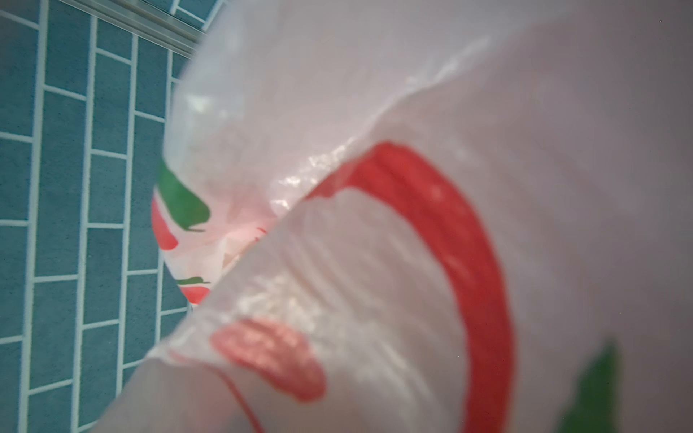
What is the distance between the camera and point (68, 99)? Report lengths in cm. 30.6 cm
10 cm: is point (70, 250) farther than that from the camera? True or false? True
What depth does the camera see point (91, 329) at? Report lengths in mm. 325 mm
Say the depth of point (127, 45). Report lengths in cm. 34.4 cm
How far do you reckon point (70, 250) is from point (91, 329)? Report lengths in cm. 10.2 cm
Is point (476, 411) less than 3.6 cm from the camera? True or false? False
